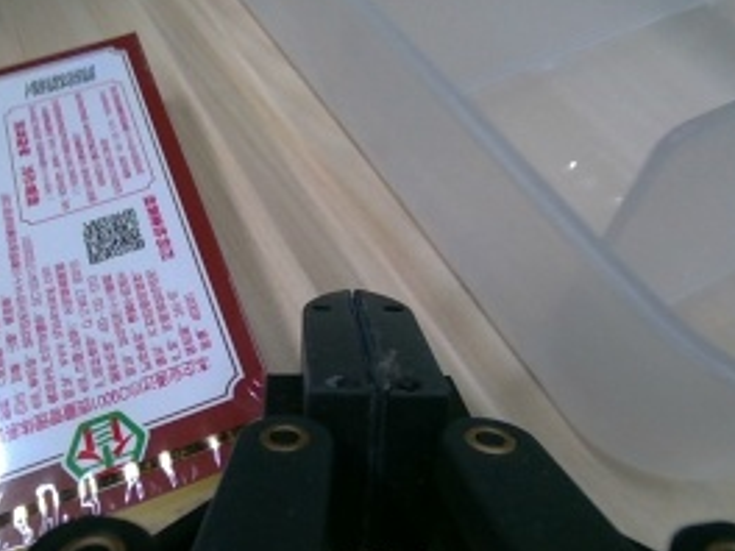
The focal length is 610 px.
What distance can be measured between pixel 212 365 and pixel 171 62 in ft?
0.399

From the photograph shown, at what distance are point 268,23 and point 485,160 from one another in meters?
0.110

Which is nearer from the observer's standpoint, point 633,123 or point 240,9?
point 633,123

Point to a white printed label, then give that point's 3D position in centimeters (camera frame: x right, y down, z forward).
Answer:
[70,296], at (-5.6, 0.4, 10.8)

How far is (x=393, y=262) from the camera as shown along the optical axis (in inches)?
5.74

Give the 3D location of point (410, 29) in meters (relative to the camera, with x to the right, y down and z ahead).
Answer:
(0.013, -0.077, 0.196)

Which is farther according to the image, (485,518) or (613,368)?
(613,368)

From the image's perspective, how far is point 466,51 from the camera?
190mm

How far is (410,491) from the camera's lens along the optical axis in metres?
0.074

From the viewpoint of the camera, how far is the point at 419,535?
0.075m

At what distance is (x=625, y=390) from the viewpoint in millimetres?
98

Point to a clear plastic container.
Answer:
(594,171)

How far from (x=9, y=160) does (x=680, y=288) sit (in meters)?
0.150

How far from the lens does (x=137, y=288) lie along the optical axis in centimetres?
11.0

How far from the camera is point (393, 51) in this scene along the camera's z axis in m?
0.108

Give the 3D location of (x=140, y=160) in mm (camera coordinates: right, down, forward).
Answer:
(-50, -25, 129)

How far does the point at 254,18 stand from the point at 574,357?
14.9 centimetres

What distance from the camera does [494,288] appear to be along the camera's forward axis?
0.124m

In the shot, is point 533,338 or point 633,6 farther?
point 633,6
